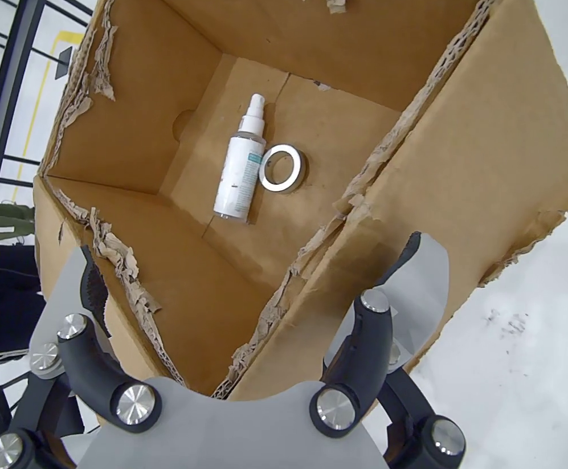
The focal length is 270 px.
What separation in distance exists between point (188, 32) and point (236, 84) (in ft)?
0.266

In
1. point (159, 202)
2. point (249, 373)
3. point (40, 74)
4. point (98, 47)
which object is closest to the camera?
point (249, 373)

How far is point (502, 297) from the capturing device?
214 mm

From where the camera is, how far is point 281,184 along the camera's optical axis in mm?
281

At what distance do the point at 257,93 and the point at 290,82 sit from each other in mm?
44

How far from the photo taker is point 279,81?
300mm

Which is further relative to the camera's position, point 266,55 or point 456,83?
point 266,55

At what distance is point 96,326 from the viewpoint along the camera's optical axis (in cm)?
7.7

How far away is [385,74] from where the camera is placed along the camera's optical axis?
7.56 inches

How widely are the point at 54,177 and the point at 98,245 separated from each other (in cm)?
14.5

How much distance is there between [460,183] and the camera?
117 millimetres

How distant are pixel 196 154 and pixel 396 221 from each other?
31.3 centimetres

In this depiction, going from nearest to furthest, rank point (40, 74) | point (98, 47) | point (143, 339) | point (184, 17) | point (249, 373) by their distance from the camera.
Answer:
point (249, 373), point (143, 339), point (98, 47), point (184, 17), point (40, 74)

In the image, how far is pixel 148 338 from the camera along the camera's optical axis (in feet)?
0.568

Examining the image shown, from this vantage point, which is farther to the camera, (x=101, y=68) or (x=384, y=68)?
(x=101, y=68)

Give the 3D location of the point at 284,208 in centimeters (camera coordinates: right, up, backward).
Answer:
(-0.3, 2.7, -29.4)

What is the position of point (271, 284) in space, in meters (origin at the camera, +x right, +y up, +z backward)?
(-0.017, -0.055, -0.299)

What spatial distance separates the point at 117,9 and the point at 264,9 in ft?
0.553

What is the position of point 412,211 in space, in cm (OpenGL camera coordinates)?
(4.9, 0.9, -11.2)

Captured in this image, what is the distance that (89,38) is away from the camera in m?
0.229

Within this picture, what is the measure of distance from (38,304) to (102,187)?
641 mm

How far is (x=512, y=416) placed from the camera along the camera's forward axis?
208 millimetres
